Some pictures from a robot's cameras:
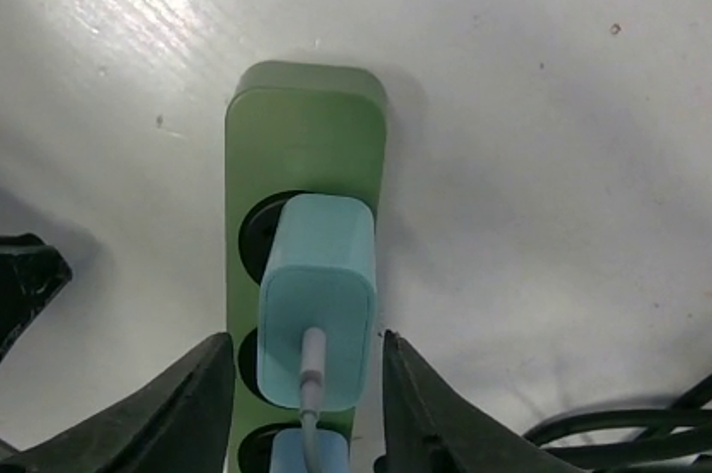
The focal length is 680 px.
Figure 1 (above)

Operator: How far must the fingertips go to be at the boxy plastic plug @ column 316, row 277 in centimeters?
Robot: 1.7 cm
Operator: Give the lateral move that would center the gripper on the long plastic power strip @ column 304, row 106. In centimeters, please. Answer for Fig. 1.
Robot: 0.2 cm left
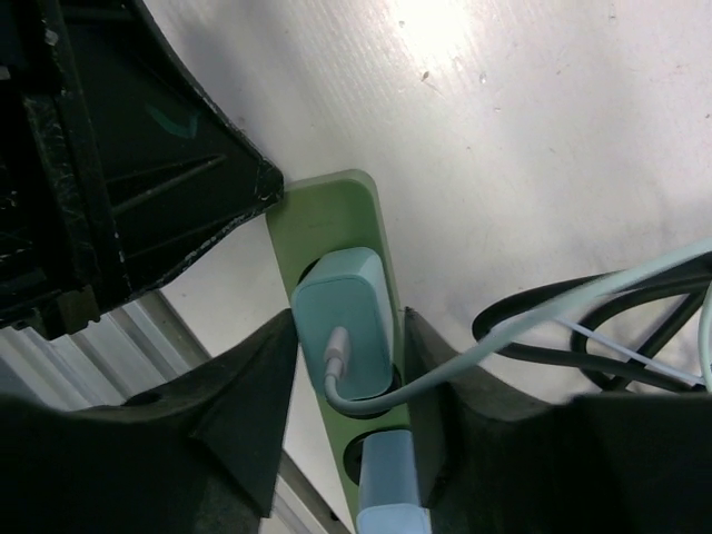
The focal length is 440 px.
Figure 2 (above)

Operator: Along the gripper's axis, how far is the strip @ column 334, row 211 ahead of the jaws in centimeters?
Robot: 4.8 cm
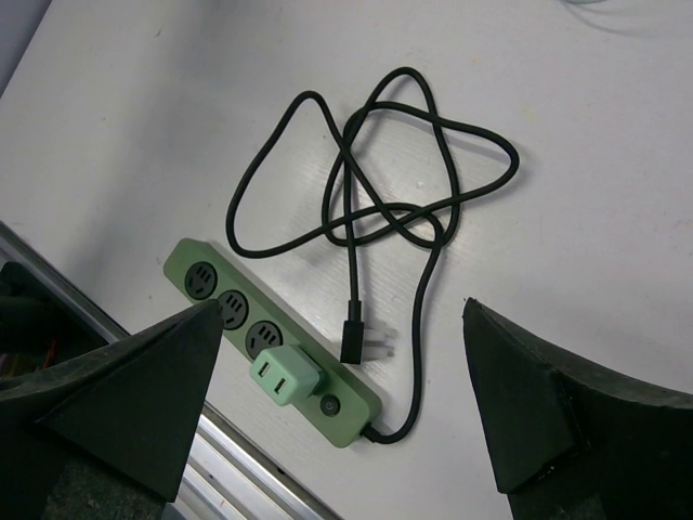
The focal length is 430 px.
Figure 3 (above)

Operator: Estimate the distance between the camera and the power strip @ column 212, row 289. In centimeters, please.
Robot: 39.7 cm
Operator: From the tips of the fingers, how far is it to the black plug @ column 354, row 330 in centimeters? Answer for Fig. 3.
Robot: 19.9 cm
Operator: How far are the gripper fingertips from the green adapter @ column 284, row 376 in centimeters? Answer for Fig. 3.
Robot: 17.8 cm
